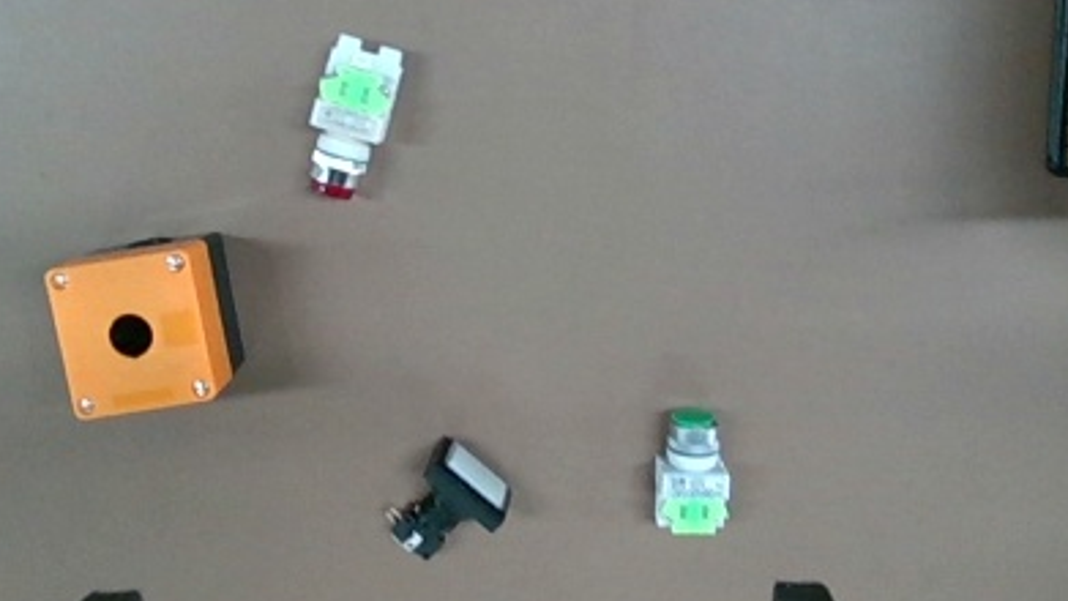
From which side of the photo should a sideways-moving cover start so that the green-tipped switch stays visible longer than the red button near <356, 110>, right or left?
Left.
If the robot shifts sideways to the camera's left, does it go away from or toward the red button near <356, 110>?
Toward.
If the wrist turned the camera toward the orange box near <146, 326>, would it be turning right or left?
Left.
